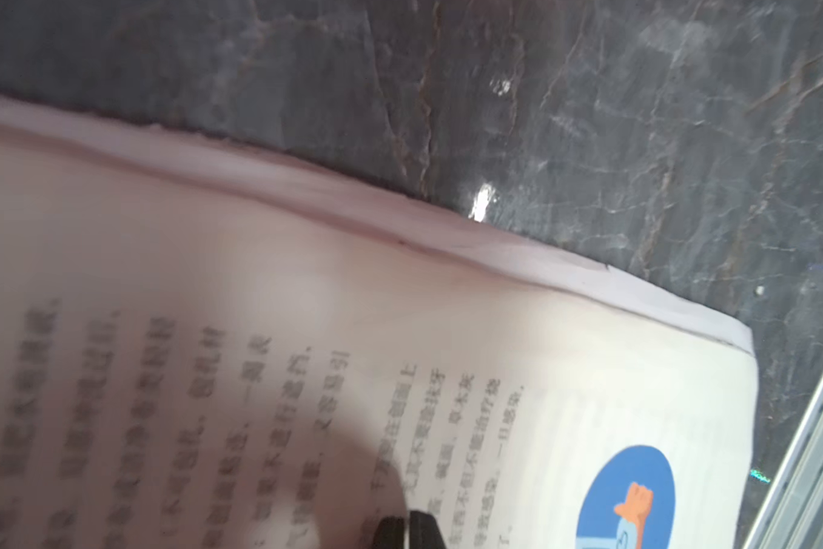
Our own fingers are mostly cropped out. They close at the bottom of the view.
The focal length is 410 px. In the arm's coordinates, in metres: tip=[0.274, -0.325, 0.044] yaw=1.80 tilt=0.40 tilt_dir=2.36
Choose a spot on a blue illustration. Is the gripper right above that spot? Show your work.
Blue illustration: at (628, 507)
Where the gripper would land: (395, 502)
Error right in the image ≈ 0.076 m
Error up in the image ≈ -0.020 m
Image right, in the arm's axes = (cos(yaw), sin(yaw)) = (cos(1.80), sin(1.80)) = (-0.227, 0.974)
Image up, in the arm's axes = (-sin(yaw), cos(yaw)) = (-0.974, -0.227)
Move = error right × image right + error up × image up = 0.076 × (-0.227, 0.974) + (-0.020) × (-0.974, -0.227) = (0.002, 0.079) m
Target = tip + move = (0.274, -0.325) + (0.002, 0.079) = (0.276, -0.246) m
Distance to move = √(0.002² + 0.079²) = 0.079 m
Lined up (within 0.02 m)? 0.079 ≥ 0.02, so no
